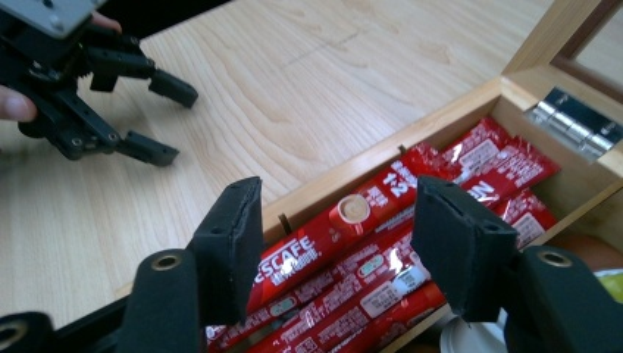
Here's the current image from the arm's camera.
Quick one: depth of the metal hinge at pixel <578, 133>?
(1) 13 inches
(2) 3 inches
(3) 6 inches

(3)

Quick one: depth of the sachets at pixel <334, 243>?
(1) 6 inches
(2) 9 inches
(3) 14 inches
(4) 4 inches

(1)

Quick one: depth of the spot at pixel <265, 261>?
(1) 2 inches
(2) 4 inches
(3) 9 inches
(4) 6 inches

(4)

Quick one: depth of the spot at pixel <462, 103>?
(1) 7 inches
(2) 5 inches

(1)

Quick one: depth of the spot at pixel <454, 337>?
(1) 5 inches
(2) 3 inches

(1)

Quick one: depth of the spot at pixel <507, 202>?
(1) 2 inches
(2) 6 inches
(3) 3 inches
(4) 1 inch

(2)

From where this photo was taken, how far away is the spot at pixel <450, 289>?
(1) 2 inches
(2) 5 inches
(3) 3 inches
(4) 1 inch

(3)

